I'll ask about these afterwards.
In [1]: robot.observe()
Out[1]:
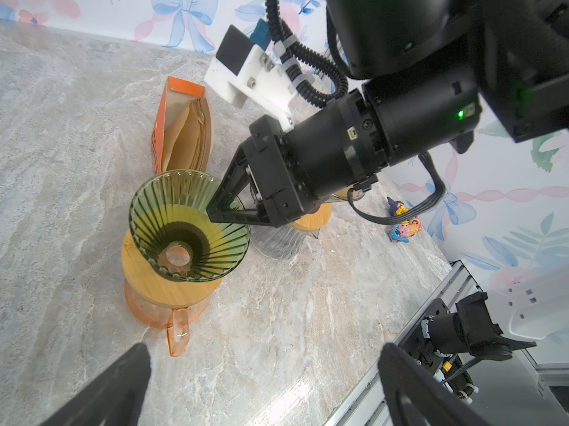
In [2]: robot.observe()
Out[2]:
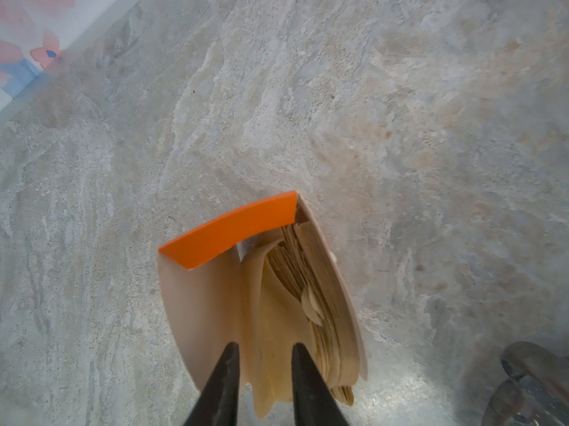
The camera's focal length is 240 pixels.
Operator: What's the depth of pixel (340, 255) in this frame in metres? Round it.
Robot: 0.19
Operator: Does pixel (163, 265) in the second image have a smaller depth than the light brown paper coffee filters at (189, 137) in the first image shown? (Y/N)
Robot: Y
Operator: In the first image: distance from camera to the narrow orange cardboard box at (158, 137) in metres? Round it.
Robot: 0.33
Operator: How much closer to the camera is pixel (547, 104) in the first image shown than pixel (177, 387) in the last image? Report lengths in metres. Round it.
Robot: 0.08
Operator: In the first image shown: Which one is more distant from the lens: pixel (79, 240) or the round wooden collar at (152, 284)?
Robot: pixel (79, 240)
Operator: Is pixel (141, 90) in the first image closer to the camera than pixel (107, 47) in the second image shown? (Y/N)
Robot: N
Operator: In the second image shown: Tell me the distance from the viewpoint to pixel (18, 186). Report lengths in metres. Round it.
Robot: 0.24
